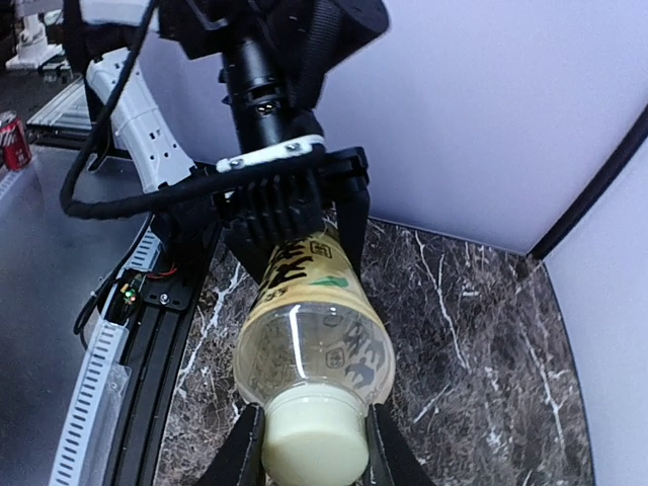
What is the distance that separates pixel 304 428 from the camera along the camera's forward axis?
75mm

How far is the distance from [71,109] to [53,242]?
439 mm

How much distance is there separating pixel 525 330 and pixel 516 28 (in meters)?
0.524

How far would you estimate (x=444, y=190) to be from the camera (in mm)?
643

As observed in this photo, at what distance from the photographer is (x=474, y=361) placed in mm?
497

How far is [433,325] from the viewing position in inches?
20.74

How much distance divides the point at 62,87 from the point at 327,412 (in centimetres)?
109.3

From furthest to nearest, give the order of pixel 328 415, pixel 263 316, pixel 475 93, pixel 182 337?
pixel 475 93 > pixel 182 337 > pixel 263 316 > pixel 328 415

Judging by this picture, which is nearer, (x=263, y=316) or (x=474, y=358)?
(x=263, y=316)

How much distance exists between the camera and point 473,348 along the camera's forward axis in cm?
51.2

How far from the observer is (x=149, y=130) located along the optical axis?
0.366 meters

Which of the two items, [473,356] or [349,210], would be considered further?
[473,356]

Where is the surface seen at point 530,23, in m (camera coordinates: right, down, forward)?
(0.324, -0.330, 0.378)

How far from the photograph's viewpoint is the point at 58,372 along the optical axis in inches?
13.62

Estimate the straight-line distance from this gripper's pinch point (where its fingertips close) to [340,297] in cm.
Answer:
4.3

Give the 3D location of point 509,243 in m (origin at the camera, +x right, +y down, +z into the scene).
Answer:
(0.466, -0.001, 0.740)

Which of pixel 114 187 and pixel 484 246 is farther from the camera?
pixel 484 246

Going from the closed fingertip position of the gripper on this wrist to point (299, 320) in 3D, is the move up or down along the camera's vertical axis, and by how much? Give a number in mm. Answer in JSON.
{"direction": "up", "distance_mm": 28}

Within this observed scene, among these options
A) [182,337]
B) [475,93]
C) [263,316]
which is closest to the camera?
[263,316]

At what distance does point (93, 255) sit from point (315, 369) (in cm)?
50.2

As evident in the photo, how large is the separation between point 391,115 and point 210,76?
308 mm

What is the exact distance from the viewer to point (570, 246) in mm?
646

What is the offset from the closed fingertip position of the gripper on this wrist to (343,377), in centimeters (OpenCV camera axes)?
(0.8, -1.2, 0.6)

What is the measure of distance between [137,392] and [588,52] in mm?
838

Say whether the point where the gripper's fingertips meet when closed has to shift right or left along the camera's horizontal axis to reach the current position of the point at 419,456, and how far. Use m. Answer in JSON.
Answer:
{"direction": "right", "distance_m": 0.140}

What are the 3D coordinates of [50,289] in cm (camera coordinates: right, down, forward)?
(-39.4, 6.7, 41.1)

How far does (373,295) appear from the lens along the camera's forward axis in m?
0.539
